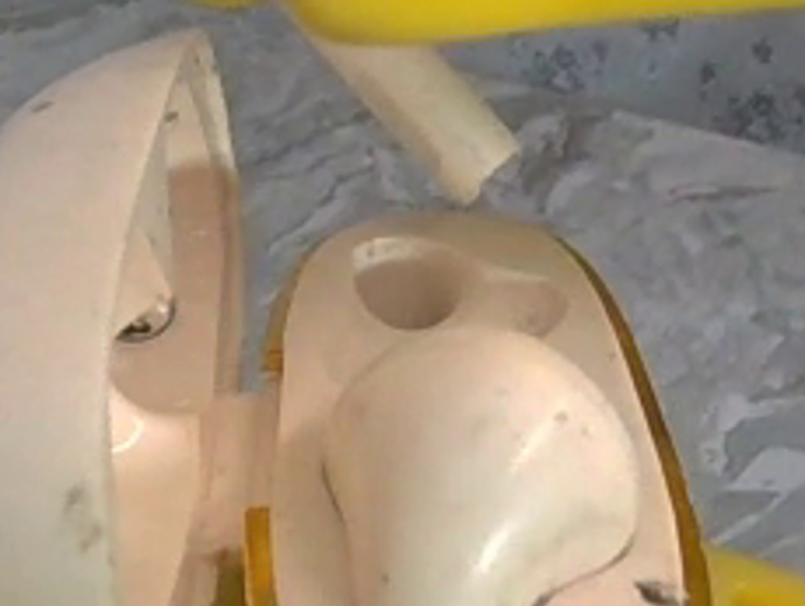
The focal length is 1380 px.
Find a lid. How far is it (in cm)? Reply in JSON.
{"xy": [43, 460], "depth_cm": 5.2}
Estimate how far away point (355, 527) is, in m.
0.063
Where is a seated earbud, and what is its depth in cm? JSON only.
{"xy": [481, 464], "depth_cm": 6.1}
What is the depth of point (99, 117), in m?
0.075
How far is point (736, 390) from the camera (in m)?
0.489
